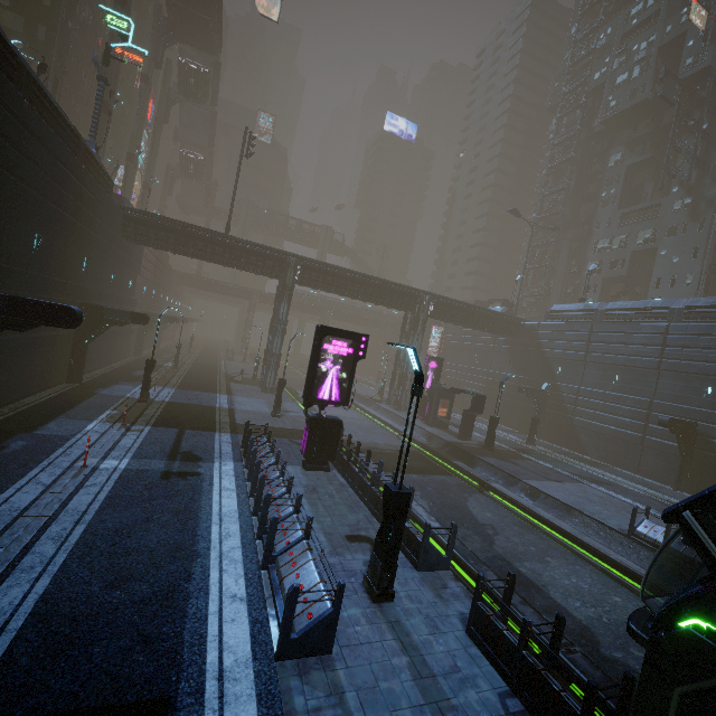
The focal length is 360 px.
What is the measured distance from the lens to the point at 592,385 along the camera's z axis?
106 feet

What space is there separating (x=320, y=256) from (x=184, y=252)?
5114 centimetres

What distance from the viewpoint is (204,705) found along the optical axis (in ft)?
16.7

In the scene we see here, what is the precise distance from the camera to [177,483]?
1152cm

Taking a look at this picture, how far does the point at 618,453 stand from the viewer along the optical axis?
96.2ft

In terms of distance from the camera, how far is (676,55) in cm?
4375

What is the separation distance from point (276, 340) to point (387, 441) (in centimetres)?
1278

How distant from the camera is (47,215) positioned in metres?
15.9

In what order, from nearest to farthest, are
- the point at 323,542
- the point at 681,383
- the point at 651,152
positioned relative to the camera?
the point at 323,542, the point at 681,383, the point at 651,152

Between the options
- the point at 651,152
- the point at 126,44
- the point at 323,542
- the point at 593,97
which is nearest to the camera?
the point at 323,542

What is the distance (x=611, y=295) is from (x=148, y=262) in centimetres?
5672

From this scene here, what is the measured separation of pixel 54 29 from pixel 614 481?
189 feet

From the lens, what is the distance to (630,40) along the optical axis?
47781mm

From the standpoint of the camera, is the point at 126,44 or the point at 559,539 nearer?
the point at 559,539

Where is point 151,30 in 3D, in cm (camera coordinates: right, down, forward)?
(-2313, -3668, 4012)

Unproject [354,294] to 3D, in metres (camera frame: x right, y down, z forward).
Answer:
(-0.37, -5.92, 33.53)

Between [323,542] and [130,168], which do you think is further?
[130,168]

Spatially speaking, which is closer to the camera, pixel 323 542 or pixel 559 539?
pixel 323 542

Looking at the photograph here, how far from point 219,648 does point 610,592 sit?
1294 cm

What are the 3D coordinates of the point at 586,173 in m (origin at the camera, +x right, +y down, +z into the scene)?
(33.75, -27.15, 52.81)

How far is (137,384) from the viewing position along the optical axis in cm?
2484

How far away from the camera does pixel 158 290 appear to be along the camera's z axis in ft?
153

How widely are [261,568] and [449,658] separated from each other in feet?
13.9
